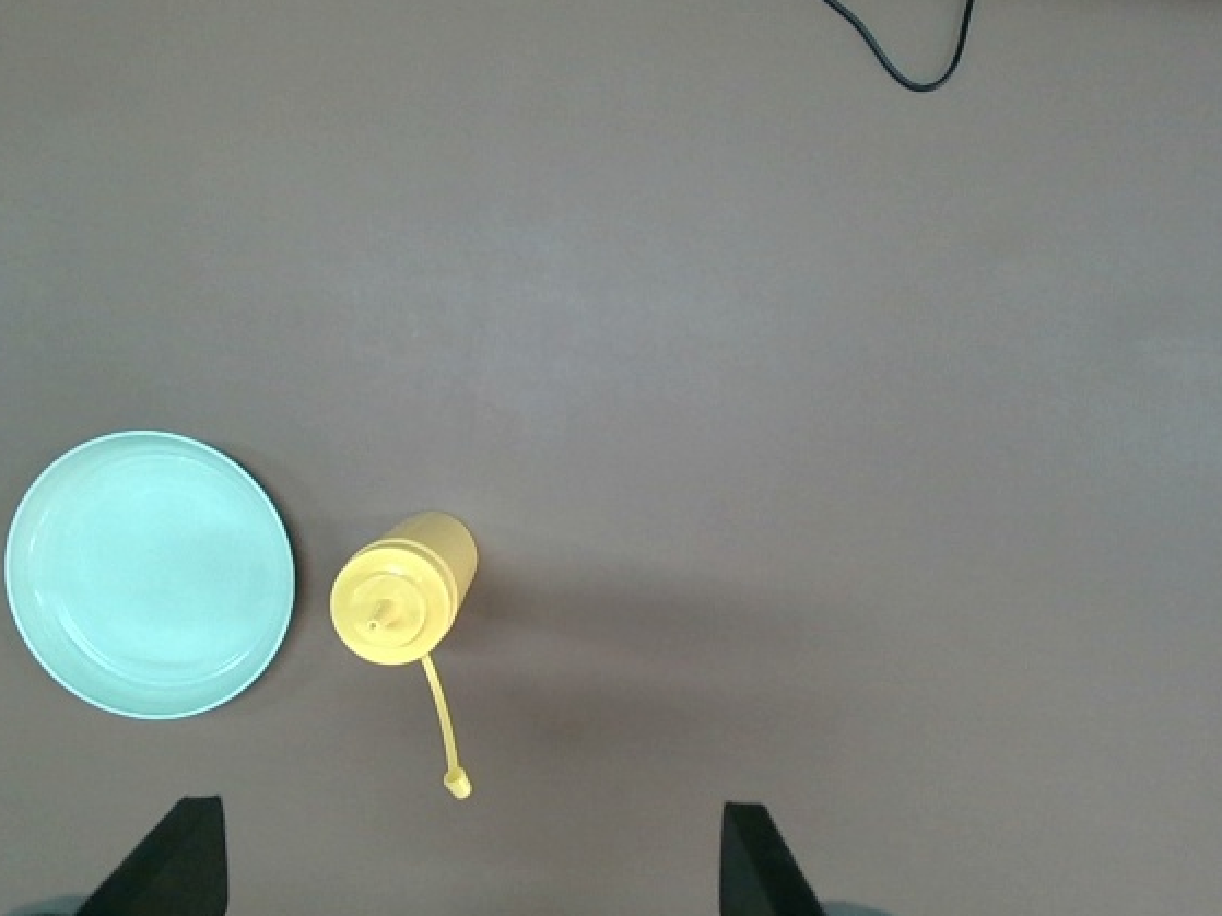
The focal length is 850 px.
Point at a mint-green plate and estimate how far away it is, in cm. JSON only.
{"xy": [149, 556], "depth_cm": 58.7}
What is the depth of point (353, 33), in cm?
55.9
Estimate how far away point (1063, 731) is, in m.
0.599
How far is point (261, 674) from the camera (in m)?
0.602
